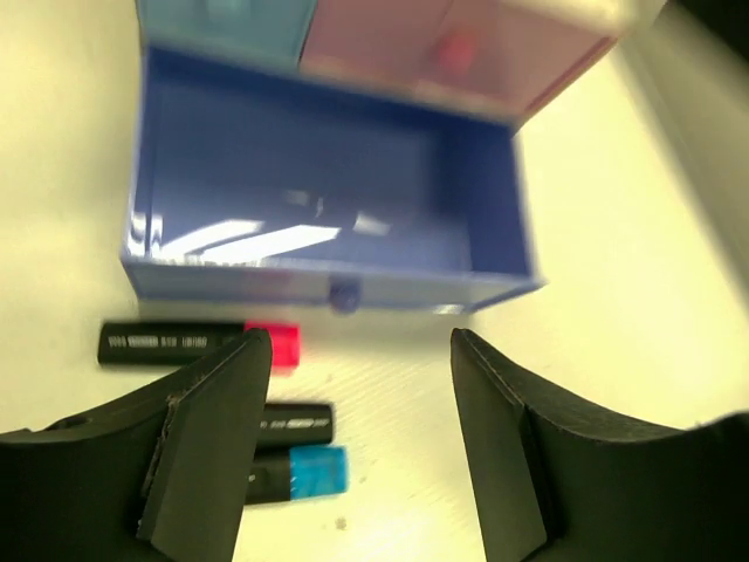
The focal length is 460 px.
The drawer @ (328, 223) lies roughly 0.177 m from the fingertips.
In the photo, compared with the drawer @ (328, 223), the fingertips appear lower.
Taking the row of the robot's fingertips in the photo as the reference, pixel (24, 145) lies above it.
